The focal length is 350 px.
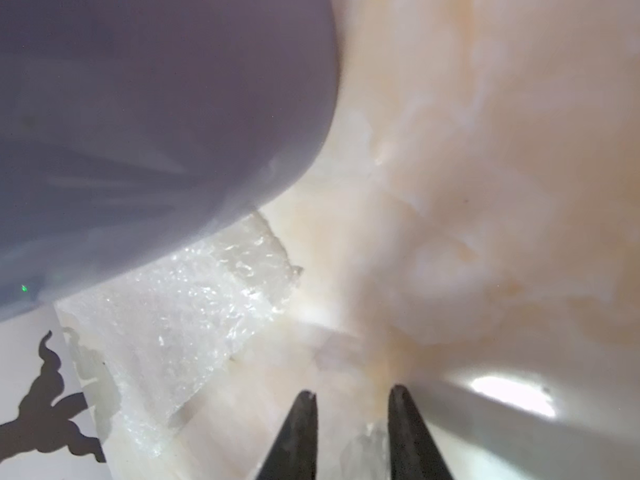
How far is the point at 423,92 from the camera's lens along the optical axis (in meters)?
0.07

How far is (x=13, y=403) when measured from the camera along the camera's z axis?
1.904 ft

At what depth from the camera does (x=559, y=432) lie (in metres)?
0.07

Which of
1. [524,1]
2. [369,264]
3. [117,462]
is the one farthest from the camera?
[117,462]

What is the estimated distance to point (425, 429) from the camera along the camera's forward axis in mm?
78

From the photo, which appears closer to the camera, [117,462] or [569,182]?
[569,182]

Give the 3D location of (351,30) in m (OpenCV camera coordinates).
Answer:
(0.008, -0.046, 0.080)

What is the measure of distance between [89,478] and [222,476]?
0.58 metres

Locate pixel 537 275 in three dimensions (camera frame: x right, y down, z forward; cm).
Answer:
(4.4, 0.7, 6.8)

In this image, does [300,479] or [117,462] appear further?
[117,462]

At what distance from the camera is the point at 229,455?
0.21 m

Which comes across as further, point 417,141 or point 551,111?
point 417,141

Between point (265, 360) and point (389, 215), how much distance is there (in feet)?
0.31

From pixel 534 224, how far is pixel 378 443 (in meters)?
0.09

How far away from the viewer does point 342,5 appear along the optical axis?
0.260ft

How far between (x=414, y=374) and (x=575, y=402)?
39mm

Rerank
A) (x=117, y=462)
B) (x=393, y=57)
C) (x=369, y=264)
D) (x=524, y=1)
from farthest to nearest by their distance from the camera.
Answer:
(x=117, y=462) → (x=369, y=264) → (x=393, y=57) → (x=524, y=1)

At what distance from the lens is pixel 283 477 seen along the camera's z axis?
0.07m

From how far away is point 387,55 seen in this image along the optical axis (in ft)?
0.25

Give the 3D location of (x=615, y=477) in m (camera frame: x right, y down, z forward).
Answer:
(0.060, 0.044, 0.069)

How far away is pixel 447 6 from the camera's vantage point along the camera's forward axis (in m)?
0.06

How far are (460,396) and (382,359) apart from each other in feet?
0.08

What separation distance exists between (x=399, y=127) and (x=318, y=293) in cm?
6.0
